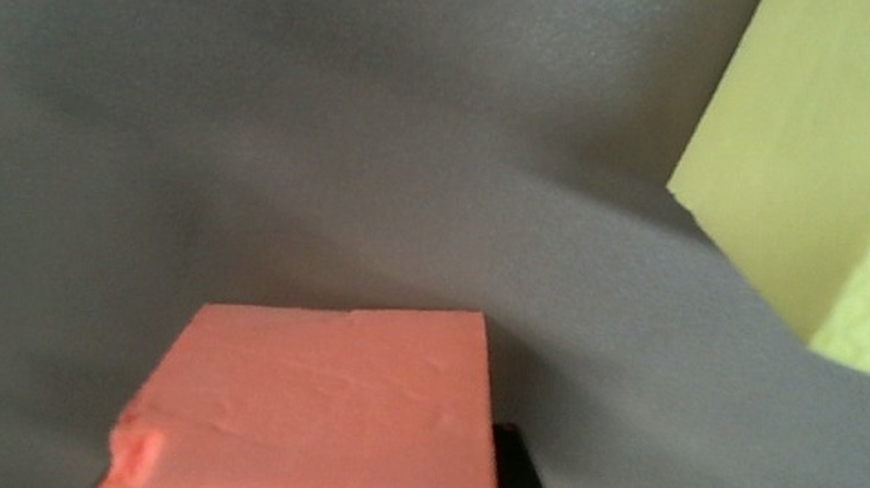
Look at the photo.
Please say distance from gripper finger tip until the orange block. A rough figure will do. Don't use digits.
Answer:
three inches
